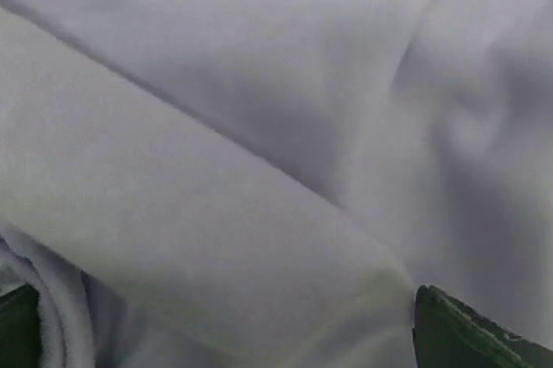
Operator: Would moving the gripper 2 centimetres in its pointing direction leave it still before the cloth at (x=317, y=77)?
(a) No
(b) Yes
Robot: (b)
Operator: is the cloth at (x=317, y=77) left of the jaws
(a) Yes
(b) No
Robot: (b)
